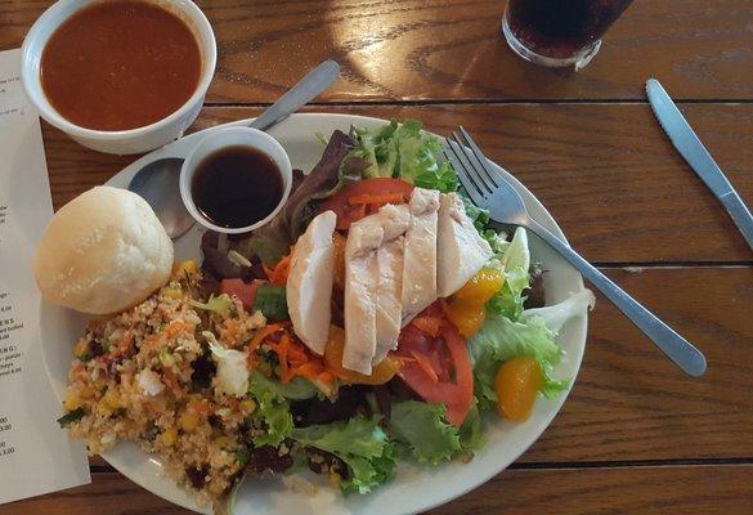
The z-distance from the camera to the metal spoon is 24 inches.
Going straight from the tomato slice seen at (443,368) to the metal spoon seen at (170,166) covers 8 inches.
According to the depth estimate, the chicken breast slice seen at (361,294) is 22 inches from the camera.
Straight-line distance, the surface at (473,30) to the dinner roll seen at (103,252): 11 inches.
